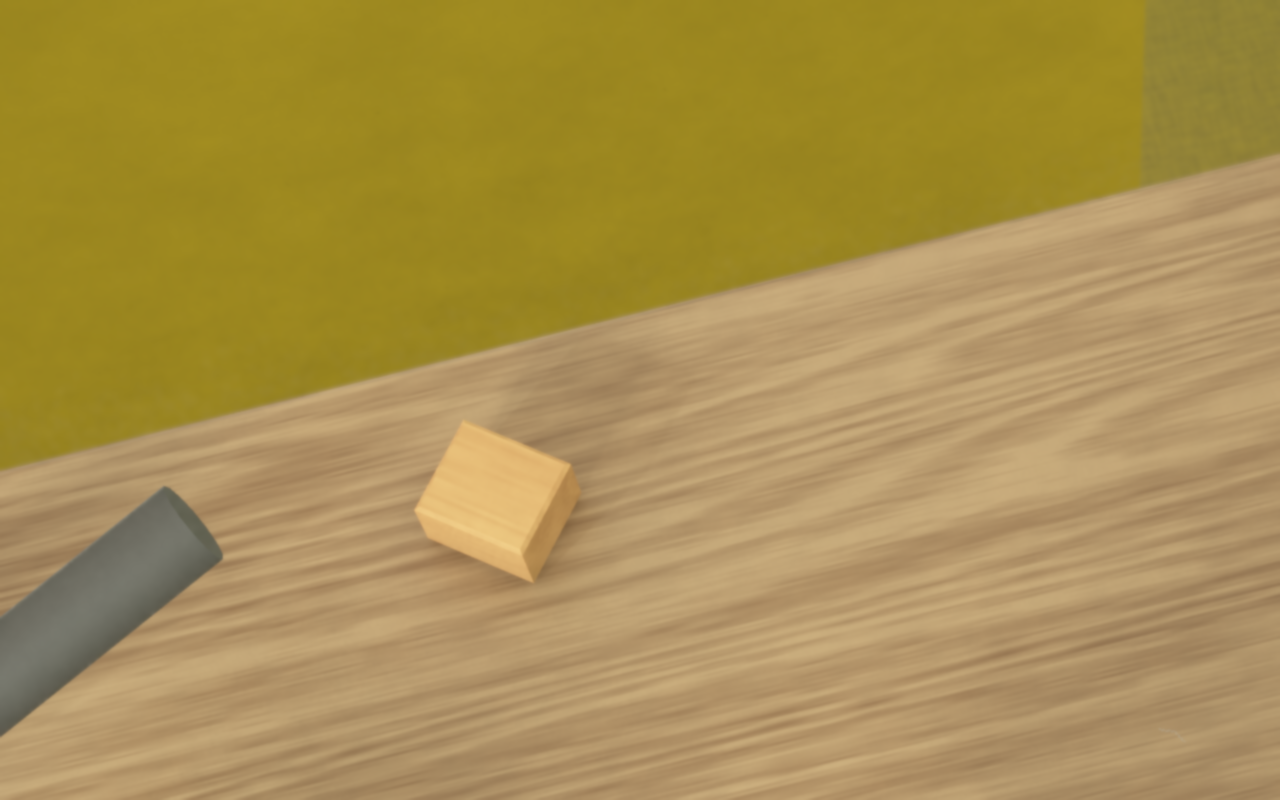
the surface at x=1153, y=773 camera depth (inches)	31.1
more distant: the block located at x=498, y=501 or the surface at x=362, y=352	surface at x=362, y=352
lens-to-surface at x=538, y=521 distance (inches)	32.1
lens-to-surface at x=1060, y=206 distance (inches)	62.5
spatial distance the surface at x=538, y=521 to the surface at x=513, y=219 (inches)	26.8
the surface at x=513, y=219/the surface at x=1062, y=221 farther from lens	surface at x=513, y=219
depth of the surface at x=1216, y=765 (inches)	31.1
